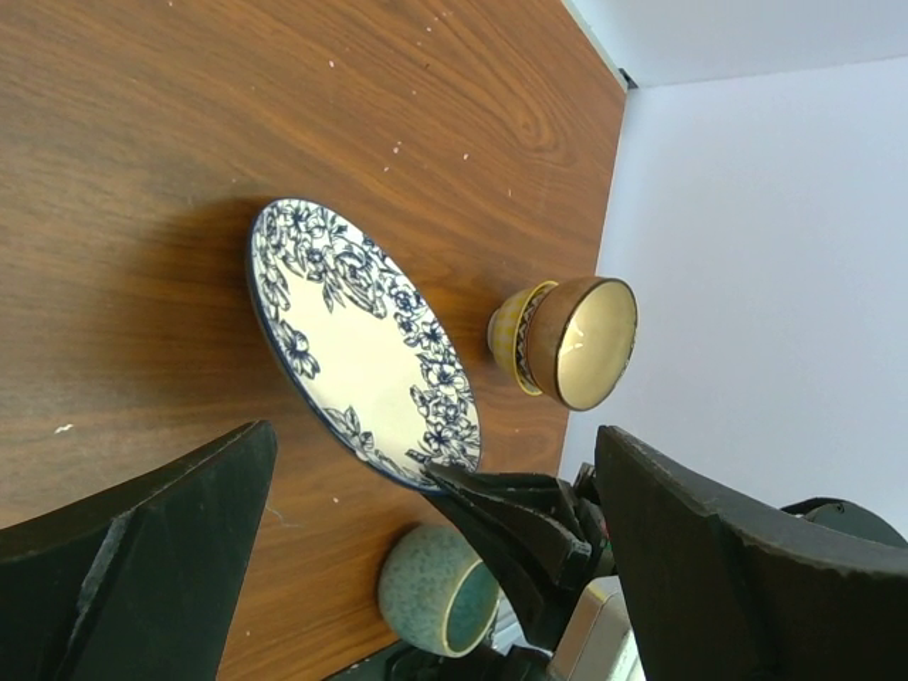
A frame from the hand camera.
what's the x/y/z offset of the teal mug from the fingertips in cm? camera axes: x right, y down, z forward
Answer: (-1.1, 18.3, 31.4)
